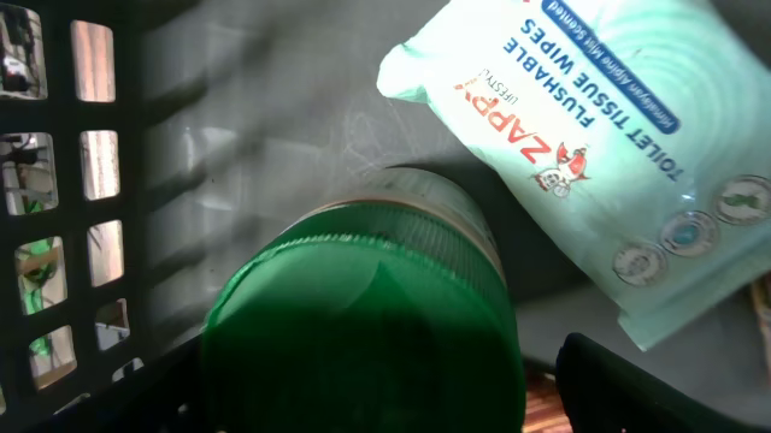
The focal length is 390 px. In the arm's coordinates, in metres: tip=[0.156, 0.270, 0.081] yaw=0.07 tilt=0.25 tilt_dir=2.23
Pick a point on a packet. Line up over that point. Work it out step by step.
Packet: pixel (600, 95)
Spot straight below the gripper: (384, 355)
Offset right in the picture ~ 0.054 m
Offset up in the picture ~ 0.062 m
Picture right, in the arm's axes = (cos(yaw), sin(yaw)) = (cos(0.07), sin(0.07)) = (0.998, 0.070)
Picture up, in the arm's axes = (-sin(yaw), cos(yaw)) = (-0.070, 0.998)
Move = offset right * picture right + offset up * picture up = 0.054 * (0.998, 0.070) + 0.062 * (-0.070, 0.998) = (0.050, 0.066) m
Target = tip + move = (0.156, 0.270) + (0.050, 0.066) = (0.206, 0.336) m
Length of the move = sqrt(0.050**2 + 0.066**2) = 0.083 m
Lined up to begin with (within 0.02 m)? 0.083 >= 0.02, so no
